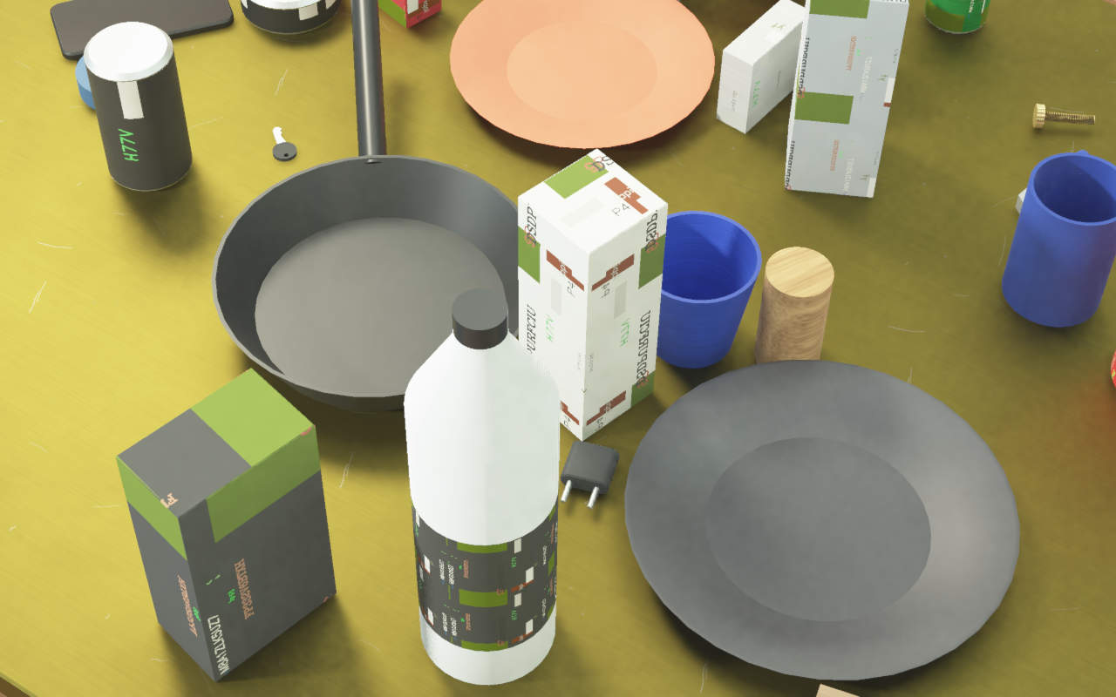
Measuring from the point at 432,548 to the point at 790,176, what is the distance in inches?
20.55

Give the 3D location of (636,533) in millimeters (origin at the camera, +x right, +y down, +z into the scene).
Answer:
(52, 123, 1312)

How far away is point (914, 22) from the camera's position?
1692 mm

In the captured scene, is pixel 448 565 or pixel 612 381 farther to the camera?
pixel 612 381

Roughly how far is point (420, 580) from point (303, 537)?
0.263 ft

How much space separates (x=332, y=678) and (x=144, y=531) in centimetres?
16.1

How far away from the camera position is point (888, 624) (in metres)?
1.285

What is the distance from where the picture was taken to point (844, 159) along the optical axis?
1.525 metres

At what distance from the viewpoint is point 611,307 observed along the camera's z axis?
130.4 cm

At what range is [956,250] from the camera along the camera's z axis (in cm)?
151.6

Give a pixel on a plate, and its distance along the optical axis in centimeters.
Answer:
[822, 519], 134.4 centimeters

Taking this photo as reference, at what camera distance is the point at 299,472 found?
118.6 centimetres

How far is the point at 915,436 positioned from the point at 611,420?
0.213 meters

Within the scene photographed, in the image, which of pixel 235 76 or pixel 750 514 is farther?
pixel 235 76

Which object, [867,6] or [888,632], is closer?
[888,632]

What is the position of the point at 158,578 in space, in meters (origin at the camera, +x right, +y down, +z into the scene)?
(-0.248, 0.143, 1.227)

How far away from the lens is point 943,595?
4.256 ft

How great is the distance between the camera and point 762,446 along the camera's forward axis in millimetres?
1384

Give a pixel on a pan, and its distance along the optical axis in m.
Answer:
(363, 259), 1.496 m
